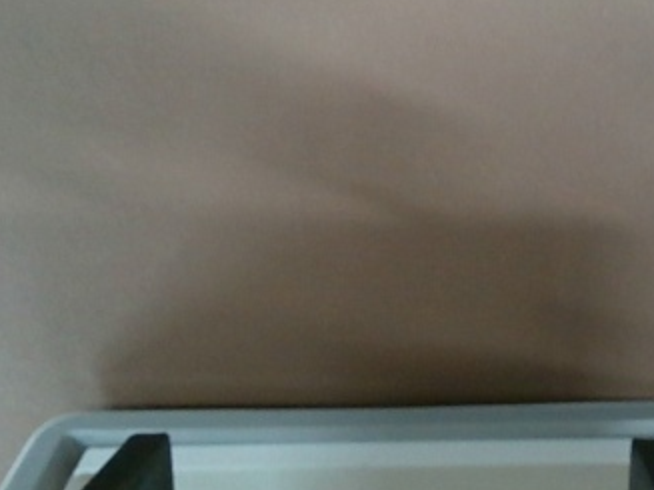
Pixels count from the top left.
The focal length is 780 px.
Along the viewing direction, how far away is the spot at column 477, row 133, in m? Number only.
0.260
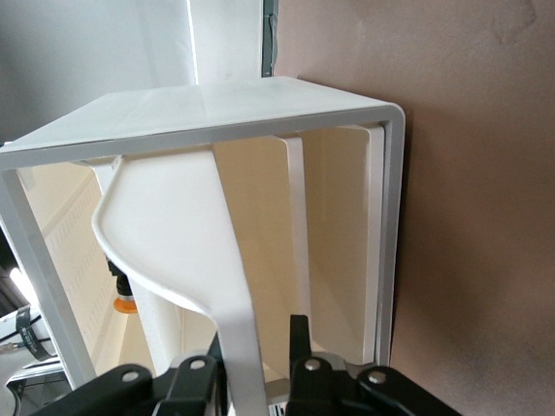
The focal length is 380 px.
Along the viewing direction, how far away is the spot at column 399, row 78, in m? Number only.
0.299
